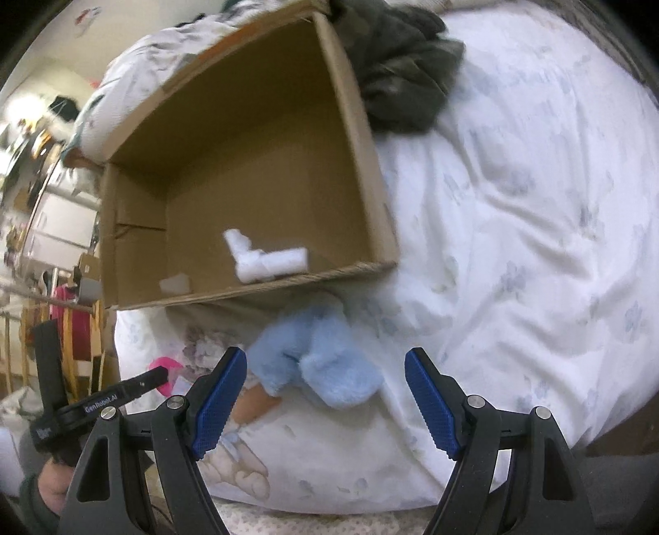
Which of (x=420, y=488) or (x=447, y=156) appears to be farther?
(x=447, y=156)

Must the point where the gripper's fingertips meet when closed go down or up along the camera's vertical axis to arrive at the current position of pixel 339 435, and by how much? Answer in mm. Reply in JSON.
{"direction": "down", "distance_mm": 80}

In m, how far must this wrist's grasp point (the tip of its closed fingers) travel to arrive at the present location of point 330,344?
0.009

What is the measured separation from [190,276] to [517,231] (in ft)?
1.067

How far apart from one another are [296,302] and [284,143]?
15.6 centimetres

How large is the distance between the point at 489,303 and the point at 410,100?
0.183 meters

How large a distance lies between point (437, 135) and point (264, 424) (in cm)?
31.1

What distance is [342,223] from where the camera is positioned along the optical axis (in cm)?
20.2

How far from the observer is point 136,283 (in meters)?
0.237

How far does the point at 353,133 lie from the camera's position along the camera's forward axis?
3.81 inches

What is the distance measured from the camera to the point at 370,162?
0.389 feet

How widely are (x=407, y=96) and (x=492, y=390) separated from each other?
0.809 feet

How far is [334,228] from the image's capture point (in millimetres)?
204

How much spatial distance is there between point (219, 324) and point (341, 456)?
0.538ft

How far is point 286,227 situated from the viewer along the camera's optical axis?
219 millimetres

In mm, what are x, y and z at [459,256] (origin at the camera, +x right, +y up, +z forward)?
(90, 20, 155)

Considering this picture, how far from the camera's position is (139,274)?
241 mm

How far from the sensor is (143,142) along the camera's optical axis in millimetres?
190

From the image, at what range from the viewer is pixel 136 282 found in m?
0.237

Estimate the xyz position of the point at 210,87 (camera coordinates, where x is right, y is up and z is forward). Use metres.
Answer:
(-0.102, 0.172, 0.152)

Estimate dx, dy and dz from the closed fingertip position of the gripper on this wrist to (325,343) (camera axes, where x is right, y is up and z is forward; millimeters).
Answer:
(-2, 4, 9)

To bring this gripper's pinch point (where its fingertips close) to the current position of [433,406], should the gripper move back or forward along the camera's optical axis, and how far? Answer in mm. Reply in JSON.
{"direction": "back", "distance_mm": 51}

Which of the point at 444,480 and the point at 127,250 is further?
the point at 127,250

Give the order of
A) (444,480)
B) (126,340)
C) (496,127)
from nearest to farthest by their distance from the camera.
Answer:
1. (444,480)
2. (496,127)
3. (126,340)

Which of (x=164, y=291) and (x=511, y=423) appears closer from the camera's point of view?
(x=511, y=423)

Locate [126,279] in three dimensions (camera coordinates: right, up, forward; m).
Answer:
(-0.231, 0.007, 0.223)

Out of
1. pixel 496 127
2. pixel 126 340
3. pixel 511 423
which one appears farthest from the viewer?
pixel 126 340
